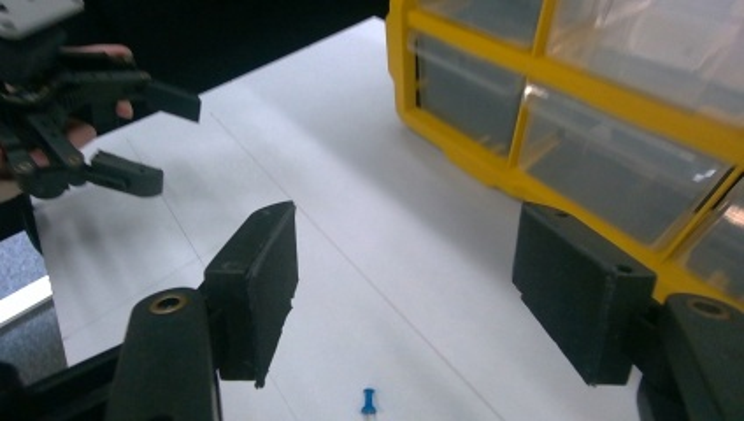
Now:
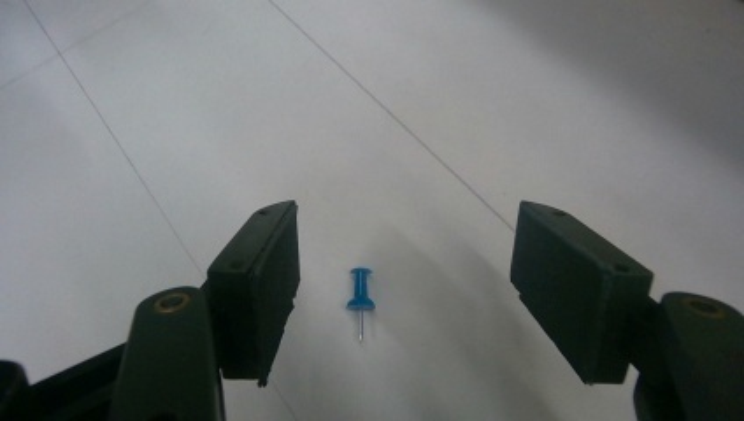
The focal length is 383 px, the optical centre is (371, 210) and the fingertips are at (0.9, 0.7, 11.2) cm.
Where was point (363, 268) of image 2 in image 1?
[371, 389]
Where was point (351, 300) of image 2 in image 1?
[363, 407]
